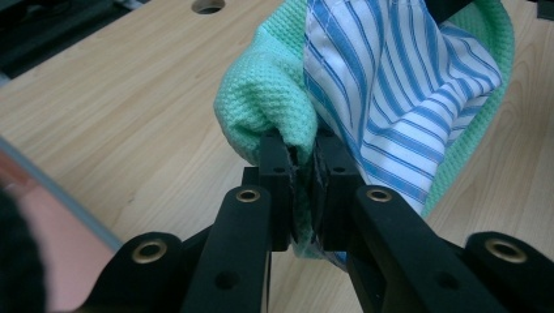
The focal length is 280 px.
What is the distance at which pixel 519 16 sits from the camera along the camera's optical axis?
1.247 feet

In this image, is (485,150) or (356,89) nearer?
(356,89)

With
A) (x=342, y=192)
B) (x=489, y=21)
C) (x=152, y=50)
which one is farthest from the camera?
(x=152, y=50)

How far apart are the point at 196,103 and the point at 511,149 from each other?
1.028 feet

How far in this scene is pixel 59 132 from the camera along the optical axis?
0.29 metres

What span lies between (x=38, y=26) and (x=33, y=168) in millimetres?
1837

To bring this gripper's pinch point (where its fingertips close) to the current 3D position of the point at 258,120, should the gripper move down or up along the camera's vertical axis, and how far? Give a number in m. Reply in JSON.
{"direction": "up", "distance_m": 0.019}

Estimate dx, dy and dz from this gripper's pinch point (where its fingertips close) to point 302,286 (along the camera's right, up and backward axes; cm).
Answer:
(0.9, -8.7, -9.0)

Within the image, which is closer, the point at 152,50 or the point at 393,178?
the point at 393,178

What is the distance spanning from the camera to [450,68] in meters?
0.12

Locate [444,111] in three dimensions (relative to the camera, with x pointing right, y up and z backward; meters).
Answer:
(0.066, 0.017, -0.109)

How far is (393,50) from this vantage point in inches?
4.16

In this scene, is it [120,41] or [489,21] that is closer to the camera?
[489,21]

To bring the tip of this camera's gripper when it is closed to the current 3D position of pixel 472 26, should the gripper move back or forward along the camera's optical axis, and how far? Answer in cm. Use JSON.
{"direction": "forward", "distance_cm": 2.8}

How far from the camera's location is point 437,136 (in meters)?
0.10

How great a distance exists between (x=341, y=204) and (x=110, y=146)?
10.59 inches

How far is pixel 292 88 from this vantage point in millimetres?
95

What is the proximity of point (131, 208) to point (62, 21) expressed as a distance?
1905 mm

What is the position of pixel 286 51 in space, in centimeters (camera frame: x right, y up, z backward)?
(0.4, 3.9, -10.7)

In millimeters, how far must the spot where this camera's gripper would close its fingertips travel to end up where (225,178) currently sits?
152

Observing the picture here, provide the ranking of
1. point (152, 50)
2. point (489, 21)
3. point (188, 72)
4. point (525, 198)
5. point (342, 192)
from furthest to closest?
point (152, 50) > point (188, 72) > point (525, 198) > point (489, 21) > point (342, 192)

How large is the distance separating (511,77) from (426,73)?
0.29 metres

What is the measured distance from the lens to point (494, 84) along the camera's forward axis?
128mm

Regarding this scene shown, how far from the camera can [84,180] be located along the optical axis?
25.6cm

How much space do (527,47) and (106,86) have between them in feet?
1.66

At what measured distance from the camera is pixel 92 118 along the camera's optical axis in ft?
0.98

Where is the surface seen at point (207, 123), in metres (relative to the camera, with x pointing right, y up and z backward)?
(-0.070, 0.033, -0.289)
